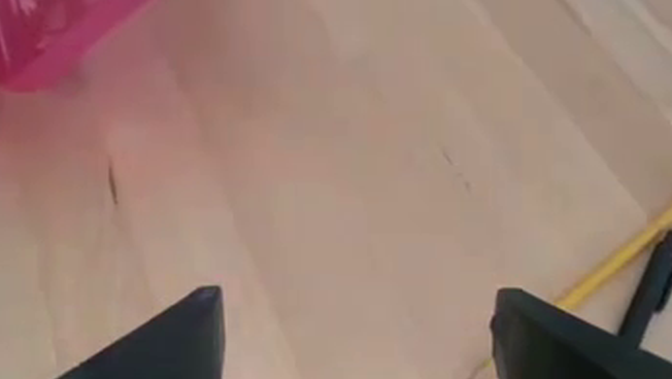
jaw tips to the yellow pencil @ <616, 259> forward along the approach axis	16.8 centimeters
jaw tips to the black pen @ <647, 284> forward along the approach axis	15.7 centimeters
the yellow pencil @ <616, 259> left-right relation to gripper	Right
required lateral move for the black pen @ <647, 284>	Right
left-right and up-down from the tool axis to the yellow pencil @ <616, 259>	13.3 centimeters right, then 6.4 centimeters down
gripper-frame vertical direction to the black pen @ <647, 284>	Down
